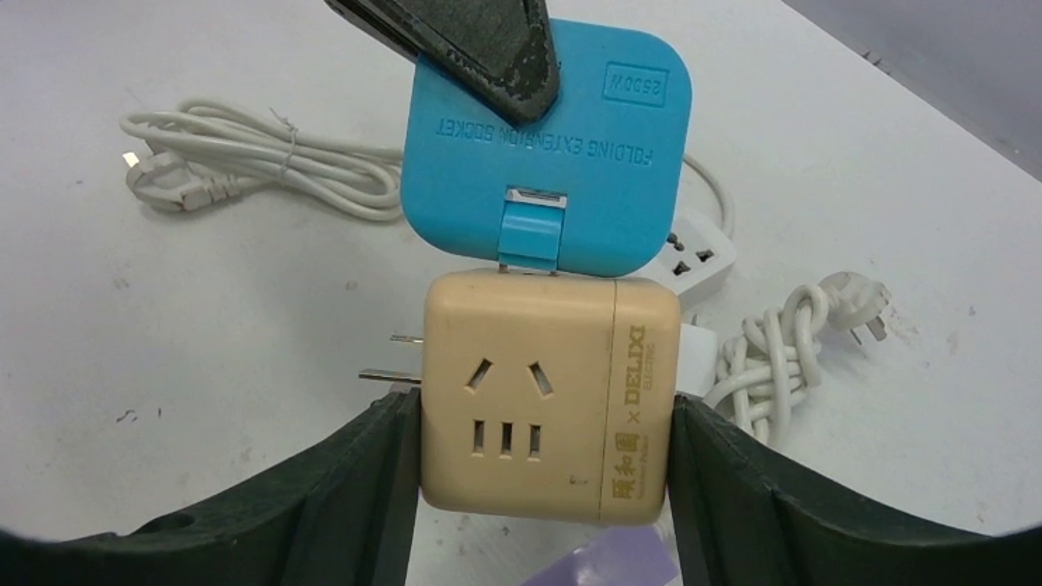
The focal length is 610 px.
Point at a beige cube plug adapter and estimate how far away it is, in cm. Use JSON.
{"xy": [549, 346], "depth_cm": 13.2}
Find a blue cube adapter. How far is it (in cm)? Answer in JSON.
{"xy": [544, 195], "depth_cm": 14.4}
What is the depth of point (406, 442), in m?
0.130
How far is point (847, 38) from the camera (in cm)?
55.2
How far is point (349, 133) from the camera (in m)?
0.414
